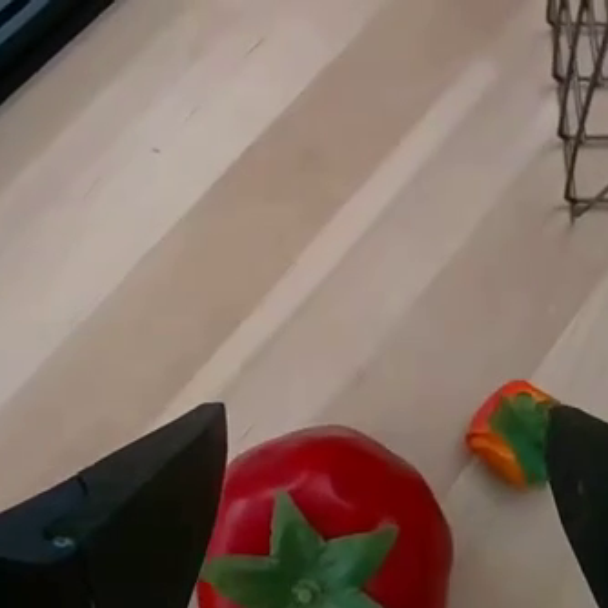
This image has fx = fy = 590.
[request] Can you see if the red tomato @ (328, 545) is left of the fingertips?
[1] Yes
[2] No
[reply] [1] Yes
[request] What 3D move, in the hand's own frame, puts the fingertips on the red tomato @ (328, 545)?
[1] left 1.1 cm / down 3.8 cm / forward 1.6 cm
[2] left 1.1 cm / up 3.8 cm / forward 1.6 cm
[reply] [1] left 1.1 cm / down 3.8 cm / forward 1.6 cm
